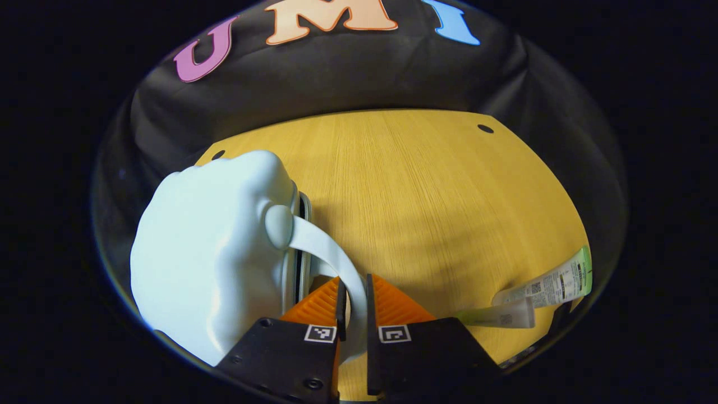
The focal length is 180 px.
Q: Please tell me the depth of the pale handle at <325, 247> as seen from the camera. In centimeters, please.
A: Approximately 12.8 cm
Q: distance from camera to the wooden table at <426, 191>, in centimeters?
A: Approximately 27.6 cm
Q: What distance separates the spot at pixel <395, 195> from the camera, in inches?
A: Approximately 10.9 in
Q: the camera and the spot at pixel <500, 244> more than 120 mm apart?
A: Yep
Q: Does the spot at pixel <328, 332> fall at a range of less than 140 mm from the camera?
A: Yep
